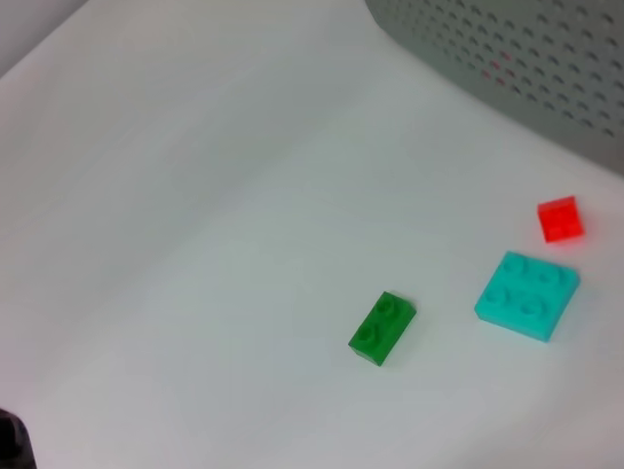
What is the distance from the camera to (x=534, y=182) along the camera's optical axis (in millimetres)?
329

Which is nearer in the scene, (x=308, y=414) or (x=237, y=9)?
(x=308, y=414)

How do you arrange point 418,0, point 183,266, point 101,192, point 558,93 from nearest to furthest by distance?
point 558,93 → point 418,0 → point 183,266 → point 101,192

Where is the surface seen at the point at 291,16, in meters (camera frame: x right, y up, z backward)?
(-0.015, 0.158, -0.510)

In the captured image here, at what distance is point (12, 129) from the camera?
634 mm

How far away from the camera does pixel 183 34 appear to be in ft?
1.880

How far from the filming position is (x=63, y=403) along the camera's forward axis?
40.2 cm

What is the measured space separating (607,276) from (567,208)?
33mm

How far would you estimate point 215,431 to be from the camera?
0.339m

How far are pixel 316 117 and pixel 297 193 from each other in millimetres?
58

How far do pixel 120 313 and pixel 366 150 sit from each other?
17.8cm

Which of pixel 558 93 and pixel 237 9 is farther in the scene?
pixel 237 9

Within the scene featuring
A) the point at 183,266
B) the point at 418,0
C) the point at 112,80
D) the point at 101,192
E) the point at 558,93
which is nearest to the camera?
the point at 558,93

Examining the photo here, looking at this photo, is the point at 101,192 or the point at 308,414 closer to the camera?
the point at 308,414

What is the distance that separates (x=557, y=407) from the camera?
0.268 metres

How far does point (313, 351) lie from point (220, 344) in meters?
0.058

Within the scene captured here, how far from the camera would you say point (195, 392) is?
14.10 inches

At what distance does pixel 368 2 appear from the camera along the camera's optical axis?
0.417m

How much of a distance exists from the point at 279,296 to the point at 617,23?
0.679 ft

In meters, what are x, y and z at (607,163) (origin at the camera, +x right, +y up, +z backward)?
(0.126, 0.030, -0.301)

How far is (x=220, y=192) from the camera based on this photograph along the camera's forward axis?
1.440 ft

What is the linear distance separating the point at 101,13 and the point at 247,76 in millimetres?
261

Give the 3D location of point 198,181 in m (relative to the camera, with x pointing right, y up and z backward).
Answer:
(-0.075, 0.035, -0.456)
